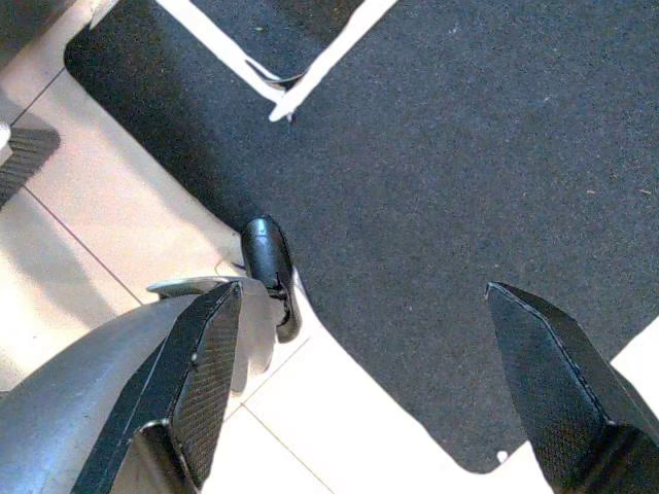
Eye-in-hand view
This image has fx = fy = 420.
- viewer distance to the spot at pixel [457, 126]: 0.612 metres
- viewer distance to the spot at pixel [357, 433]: 0.663 metres
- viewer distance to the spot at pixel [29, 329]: 0.652 metres
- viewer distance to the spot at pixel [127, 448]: 0.062 metres
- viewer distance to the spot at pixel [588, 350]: 0.077 metres
